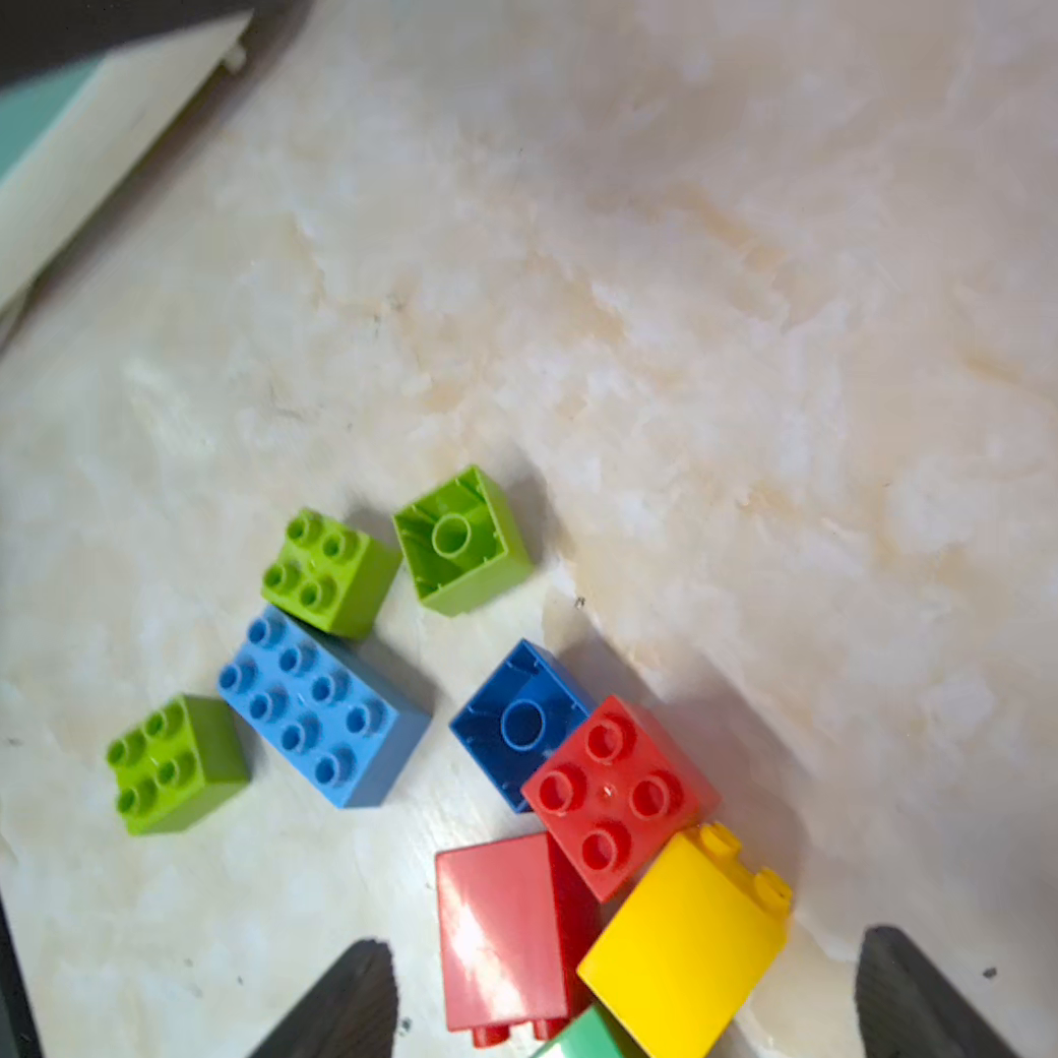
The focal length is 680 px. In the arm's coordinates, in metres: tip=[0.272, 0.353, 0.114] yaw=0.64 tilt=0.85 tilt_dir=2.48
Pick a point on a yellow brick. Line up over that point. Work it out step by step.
Yellow brick: at (694, 937)
Going straight down, the gripper lands at: (711, 931)
Offset right in the picture ≈ -0.003 m
Offset up in the picture ≈ -0.001 m
Picture right, in the arm's axes = (cos(yaw), sin(yaw)) = (cos(0.64), sin(0.64)) = (0.802, 0.597)
Picture up, in the arm's axes = (-sin(yaw), cos(yaw)) = (-0.597, 0.802)
Move = offset right * picture right + offset up * picture up = -0.003 * (0.802, 0.597) + (-0.001) * (-0.597, 0.802) = (-0.002, -0.003) m
Goal = tip + move = (0.272, 0.353) + (-0.002, -0.003) = (0.270, 0.350) m
Length of the move = sqrt((-0.002)^2 + (-0.003)^2) = 0.004 m
Lined up before moving (within 0.02 m)? 0.004 < 0.02, so yes
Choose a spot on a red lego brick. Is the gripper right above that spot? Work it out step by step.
Red lego brick: at (613, 794)
Going straight down, the gripper lands at: (711, 931)
Offset right in the picture ≈ -0.020 m
Offset up in the picture ≈ 0.027 m
Picture right, in the arm's axes = (cos(yaw), sin(yaw)) = (cos(0.64), sin(0.64)) = (0.802, 0.597)
Picture up, in the arm's axes = (-sin(yaw), cos(yaw)) = (-0.597, 0.802)
Move = offset right * picture right + offset up * picture up = -0.020 * (0.802, 0.597) + 0.027 * (-0.597, 0.802) = (-0.032, 0.010) m
Goal = tip + move = (0.272, 0.353) + (-0.032, 0.010) = (0.240, 0.363) m
Length of the move = sqrt((-0.032)^2 + 0.010^2) = 0.034 m
Lined up (within 0.02 m)? 0.034 >= 0.02, so no
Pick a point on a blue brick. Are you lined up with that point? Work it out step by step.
Blue brick: at (335, 718)
Going straight down, the gripper lands at: (711, 931)
Offset right in the picture ≈ -0.114 m
Offset up in the picture ≈ 0.050 m
Picture right, in the arm's axes = (cos(yaw), sin(yaw)) = (cos(0.64), sin(0.64)) = (0.802, 0.597)
Picture up, in the arm's axes = (-sin(yaw), cos(yaw)) = (-0.597, 0.802)
Move = offset right * picture right + offset up * picture up = -0.114 * (0.802, 0.597) + 0.050 * (-0.597, 0.802) = (-0.121, -0.028) m
Goal = tip + move = (0.272, 0.353) + (-0.121, -0.028) = (0.151, 0.325) m
Length of the move = sqrt((-0.121)^2 + (-0.028)^2) = 0.124 m
Lined up (within 0.02 m)? 0.124 >= 0.02, so no
